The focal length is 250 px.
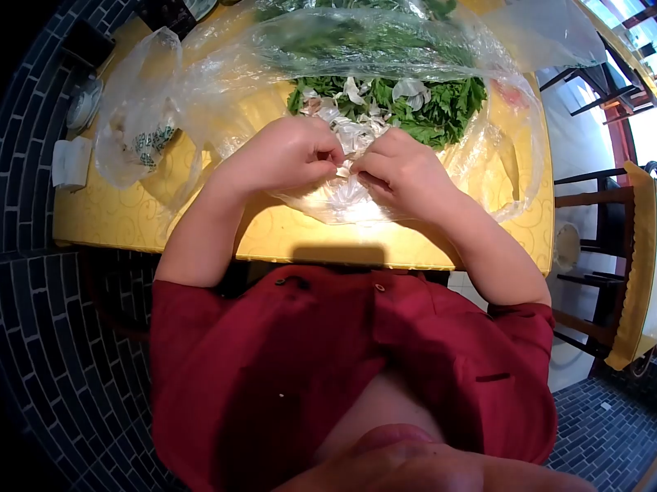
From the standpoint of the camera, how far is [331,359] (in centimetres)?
18.0

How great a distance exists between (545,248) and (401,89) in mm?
337

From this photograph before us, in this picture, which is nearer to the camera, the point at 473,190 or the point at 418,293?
the point at 418,293

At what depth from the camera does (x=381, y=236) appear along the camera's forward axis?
328mm

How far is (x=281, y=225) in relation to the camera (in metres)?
0.334

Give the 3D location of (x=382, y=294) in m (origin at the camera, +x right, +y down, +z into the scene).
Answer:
(0.057, 0.051, 0.258)

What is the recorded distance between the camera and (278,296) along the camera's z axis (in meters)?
0.246

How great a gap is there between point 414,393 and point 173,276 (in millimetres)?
288

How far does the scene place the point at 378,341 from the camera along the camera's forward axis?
208 millimetres

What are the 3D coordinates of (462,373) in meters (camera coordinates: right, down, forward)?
(0.105, 0.102, 0.162)

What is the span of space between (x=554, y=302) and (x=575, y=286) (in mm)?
236

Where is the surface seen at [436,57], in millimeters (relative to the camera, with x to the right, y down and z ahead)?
(109, -205, 196)

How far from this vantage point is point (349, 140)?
286 millimetres

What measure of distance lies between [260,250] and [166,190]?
7.73 inches

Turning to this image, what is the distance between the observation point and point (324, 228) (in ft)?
1.090

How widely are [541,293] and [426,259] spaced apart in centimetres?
17.6

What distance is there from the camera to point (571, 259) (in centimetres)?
76.7

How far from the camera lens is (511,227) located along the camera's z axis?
1.033 feet

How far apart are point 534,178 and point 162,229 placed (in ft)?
1.840
